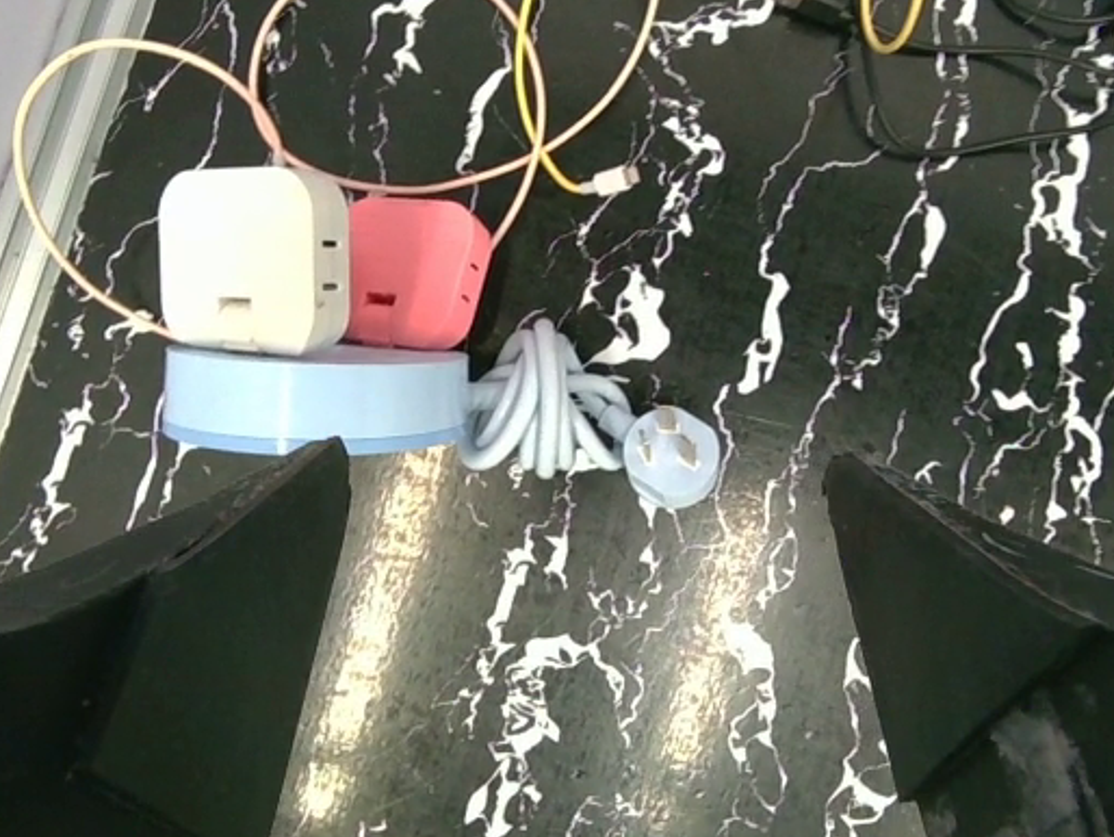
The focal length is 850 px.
Prompt: Which is larger in real life: the white cube adapter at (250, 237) or the plug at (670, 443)?
Response: The white cube adapter

Prompt: The white cube adapter is the target. Which way does the plug have to move in the image to reach it, right or left?
Response: Left

Prompt: Tell me whether the plug needs to go down or up in the image to reach the white cube adapter.
Response: Up

